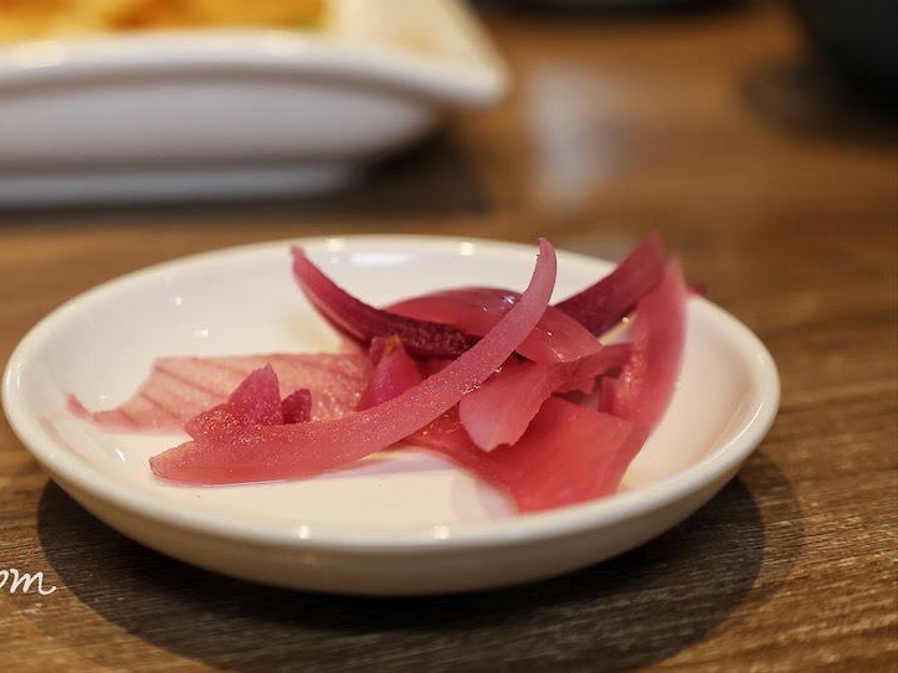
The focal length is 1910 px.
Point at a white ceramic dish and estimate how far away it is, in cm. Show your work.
Location: (390, 491)
Edge pixels: (3, 395), (740, 458)
Size in the image = √((740 − 3)² + (458 − 395)²) = 740 px
True size ≈ 10.3 cm
Depth = focal length × true size / size in the image = 1910 × 10.3 / 740 = 26.6 cm
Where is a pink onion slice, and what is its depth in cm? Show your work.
Location: (354, 426)
Edge pixels: (167, 479), (552, 289)
Size in the image = √((552 − 167)² + (479 − 289)²) = 429 px
True size ≈ 5.9 cm
Depth = focal length × true size / size in the image = 1910 × 5.9 / 429 = 26.3 cm
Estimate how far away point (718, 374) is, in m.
0.28
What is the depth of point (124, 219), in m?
0.40
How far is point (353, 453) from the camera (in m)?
0.26
